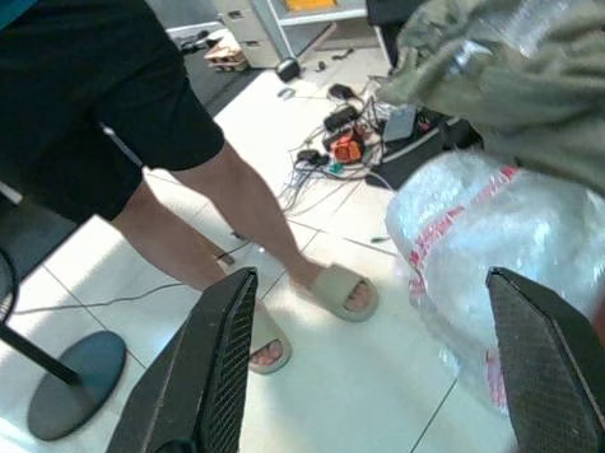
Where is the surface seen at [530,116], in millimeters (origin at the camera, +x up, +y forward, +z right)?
(153, 701, 316)

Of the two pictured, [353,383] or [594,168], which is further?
[353,383]

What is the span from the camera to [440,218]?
0.787 m

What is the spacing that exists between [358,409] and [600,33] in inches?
27.71

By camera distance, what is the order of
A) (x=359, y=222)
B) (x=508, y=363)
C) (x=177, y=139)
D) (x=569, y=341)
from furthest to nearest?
(x=359, y=222), (x=177, y=139), (x=508, y=363), (x=569, y=341)

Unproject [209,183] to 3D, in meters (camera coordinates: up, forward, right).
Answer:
(0.079, 0.954, -0.171)

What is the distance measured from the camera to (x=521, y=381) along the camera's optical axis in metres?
0.095

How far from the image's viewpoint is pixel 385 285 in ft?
3.545

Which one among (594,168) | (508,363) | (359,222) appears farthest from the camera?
(359,222)

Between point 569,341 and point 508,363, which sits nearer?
point 569,341

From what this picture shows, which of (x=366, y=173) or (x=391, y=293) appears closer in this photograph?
(x=391, y=293)

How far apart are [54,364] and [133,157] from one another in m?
0.670

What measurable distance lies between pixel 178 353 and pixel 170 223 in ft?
3.080

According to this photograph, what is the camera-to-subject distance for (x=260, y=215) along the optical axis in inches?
40.77

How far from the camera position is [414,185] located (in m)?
0.883

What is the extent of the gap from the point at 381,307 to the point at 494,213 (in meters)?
0.402

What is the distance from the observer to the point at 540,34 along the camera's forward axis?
2.338ft

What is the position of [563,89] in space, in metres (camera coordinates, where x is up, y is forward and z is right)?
(0.173, 0.635, 0.329)

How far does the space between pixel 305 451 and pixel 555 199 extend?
24.11 inches

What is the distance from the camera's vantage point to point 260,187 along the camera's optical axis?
1030mm

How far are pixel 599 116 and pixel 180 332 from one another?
0.692m

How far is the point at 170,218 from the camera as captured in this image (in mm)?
998

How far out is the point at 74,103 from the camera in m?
0.753
